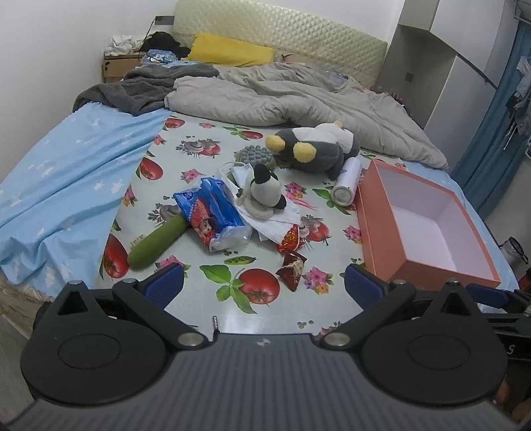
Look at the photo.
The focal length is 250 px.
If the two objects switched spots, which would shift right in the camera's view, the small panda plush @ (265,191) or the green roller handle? the green roller handle
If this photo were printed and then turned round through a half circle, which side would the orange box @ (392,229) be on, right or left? left
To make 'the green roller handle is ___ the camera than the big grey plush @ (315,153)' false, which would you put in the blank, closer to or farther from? farther from
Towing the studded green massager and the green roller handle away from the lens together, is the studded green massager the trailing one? no
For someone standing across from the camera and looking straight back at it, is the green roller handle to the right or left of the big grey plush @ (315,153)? right
